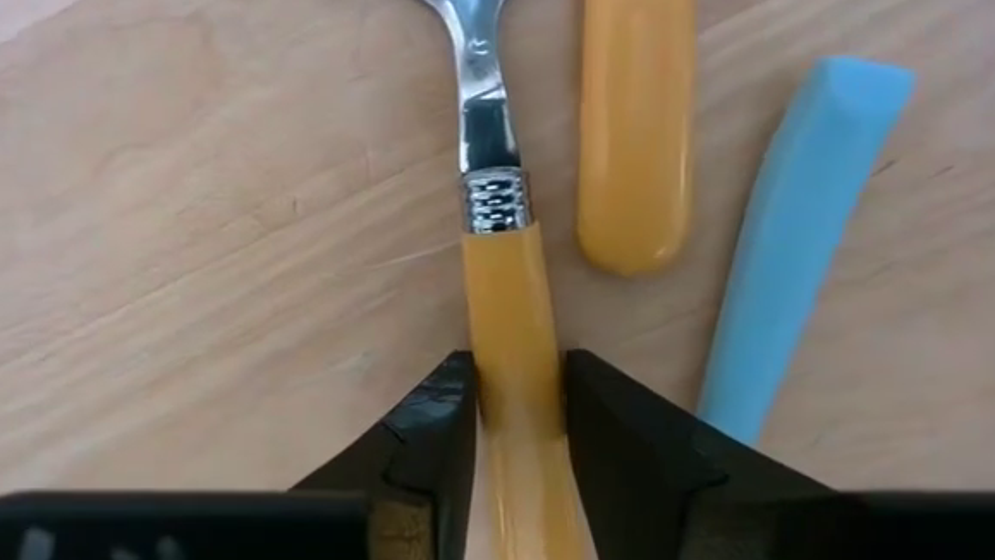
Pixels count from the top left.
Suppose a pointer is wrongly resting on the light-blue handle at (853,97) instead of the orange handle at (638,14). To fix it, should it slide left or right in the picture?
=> Left
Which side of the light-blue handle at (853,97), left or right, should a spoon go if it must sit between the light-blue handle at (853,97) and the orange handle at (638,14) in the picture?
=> Left
